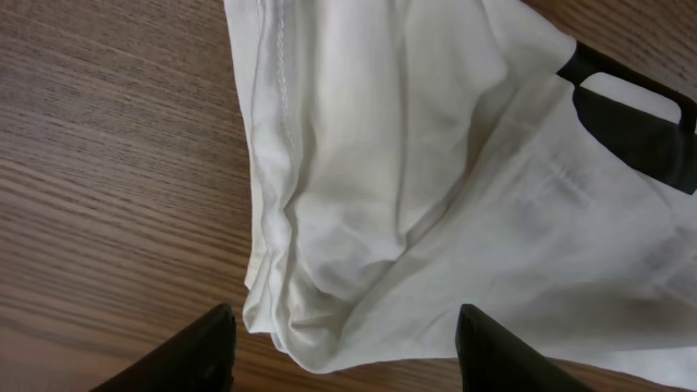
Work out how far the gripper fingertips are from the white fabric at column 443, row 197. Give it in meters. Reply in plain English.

Roughly 0.082 m.

